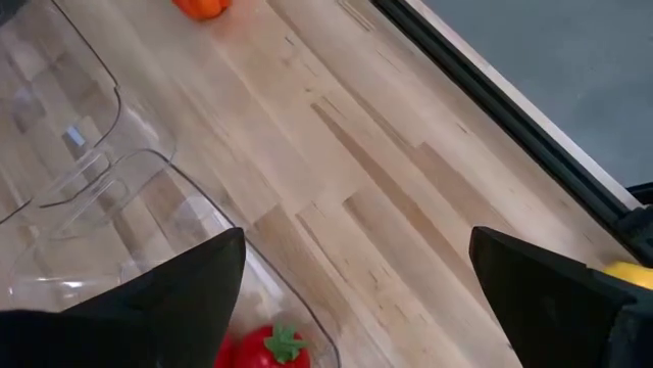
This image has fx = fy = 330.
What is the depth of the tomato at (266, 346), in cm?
28.9
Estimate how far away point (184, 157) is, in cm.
39.2
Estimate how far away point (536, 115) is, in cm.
34.0
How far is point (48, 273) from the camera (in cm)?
38.0
